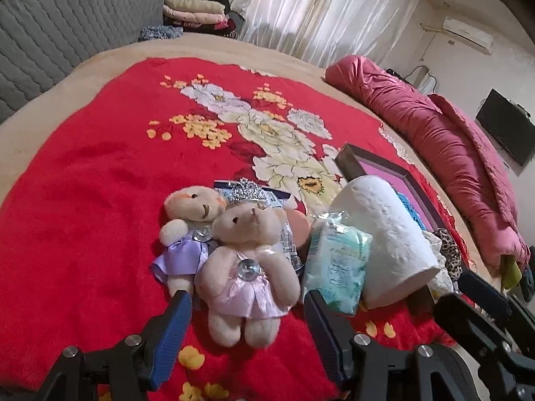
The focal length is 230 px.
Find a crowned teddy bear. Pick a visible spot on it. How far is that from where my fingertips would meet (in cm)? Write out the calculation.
Where the fingertips would meet: pixel (249, 294), depth ~ 13.1 cm
Crowned teddy bear: pixel (246, 281), depth ~ 14.5 cm
Ahead = object depth - fingertip depth = 14.5 - 13.1 = 1.4 cm
Right of the fingertips ~ -0.1 cm
Down from the fingertips ~ -0.5 cm
Straight-line distance = sqrt(ahead**2 + right**2 + down**2) = sqrt(1.4**2 + (-0.1)**2 + (-0.5)**2) = 1.5 cm
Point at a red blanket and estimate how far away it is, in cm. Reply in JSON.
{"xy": [64, 274], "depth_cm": 13.2}
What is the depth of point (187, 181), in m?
0.229
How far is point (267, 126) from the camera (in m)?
0.380
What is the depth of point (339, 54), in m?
2.098
